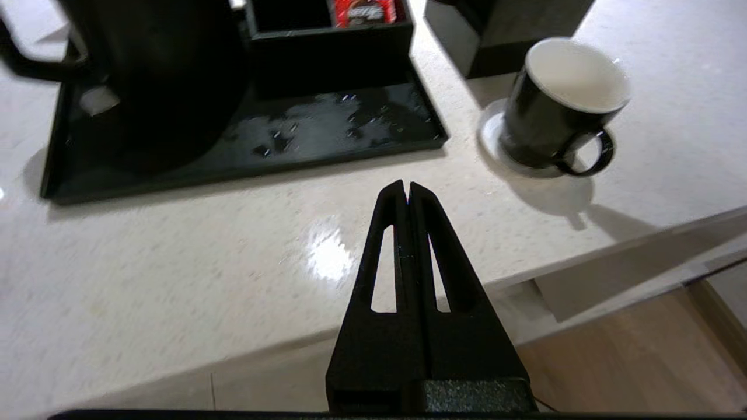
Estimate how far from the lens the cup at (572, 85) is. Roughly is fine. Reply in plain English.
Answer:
Its depth is about 36 centimeters.
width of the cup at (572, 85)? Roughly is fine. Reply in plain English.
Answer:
My estimate is 8 centimeters.
